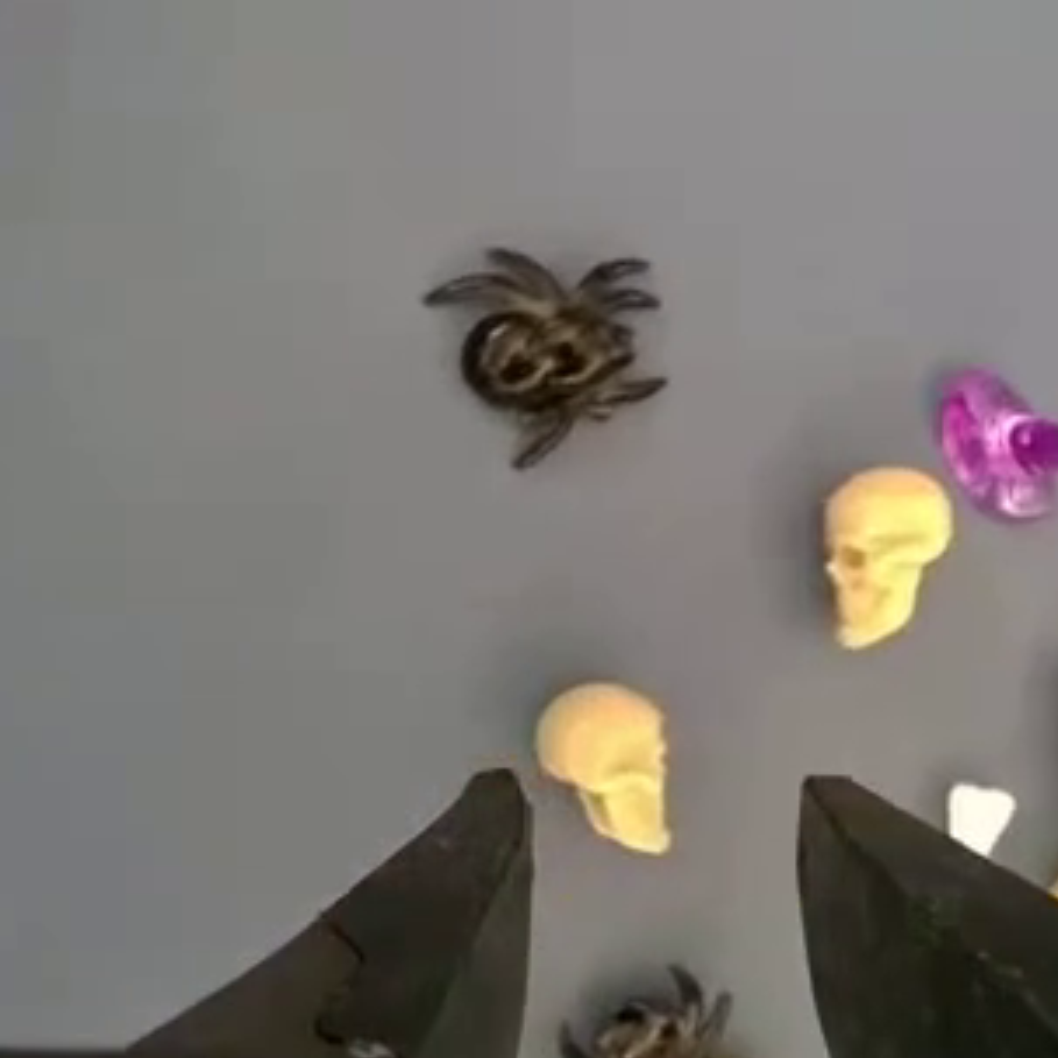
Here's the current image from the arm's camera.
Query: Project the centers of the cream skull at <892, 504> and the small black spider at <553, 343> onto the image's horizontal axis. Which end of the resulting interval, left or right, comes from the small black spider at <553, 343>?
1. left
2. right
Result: 1
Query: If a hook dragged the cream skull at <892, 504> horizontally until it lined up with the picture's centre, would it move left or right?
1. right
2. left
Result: 2
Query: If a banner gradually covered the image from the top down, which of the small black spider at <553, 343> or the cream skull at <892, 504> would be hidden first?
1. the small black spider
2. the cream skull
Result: 1
